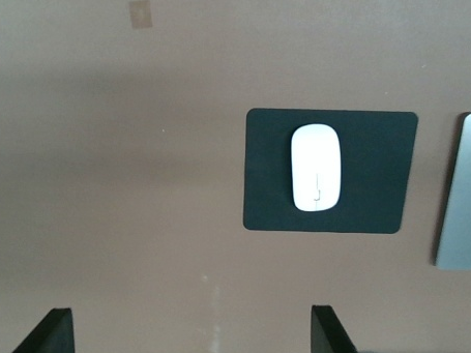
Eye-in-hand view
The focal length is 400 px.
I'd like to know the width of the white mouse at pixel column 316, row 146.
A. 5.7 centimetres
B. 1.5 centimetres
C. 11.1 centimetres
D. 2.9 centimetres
A

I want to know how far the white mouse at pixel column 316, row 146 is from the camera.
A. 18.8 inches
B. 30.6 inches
A

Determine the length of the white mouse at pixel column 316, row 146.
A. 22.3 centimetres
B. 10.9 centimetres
B

